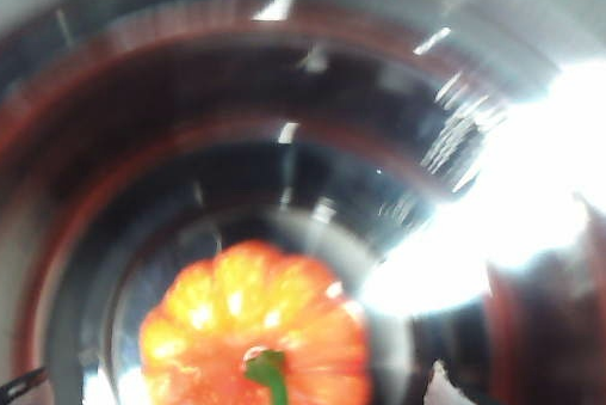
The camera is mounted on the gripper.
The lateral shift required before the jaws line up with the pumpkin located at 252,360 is four millimetres right.
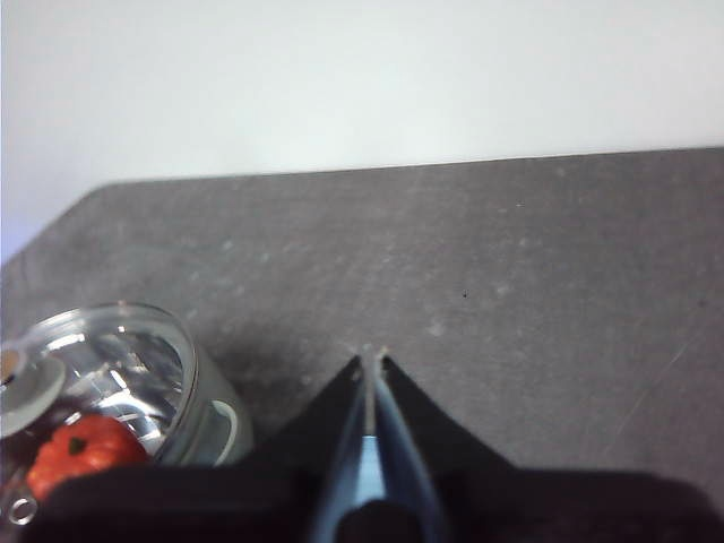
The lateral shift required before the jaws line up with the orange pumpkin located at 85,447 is two hundred fourteen millimetres left.
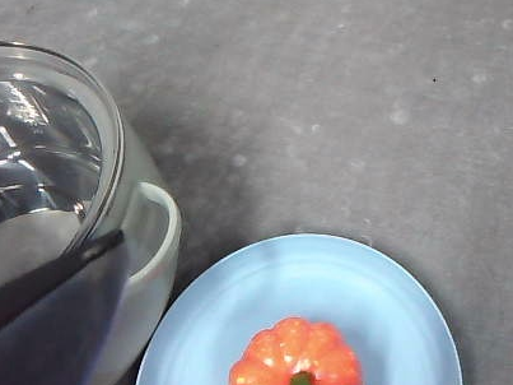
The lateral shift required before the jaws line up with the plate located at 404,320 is fifty millimetres right.
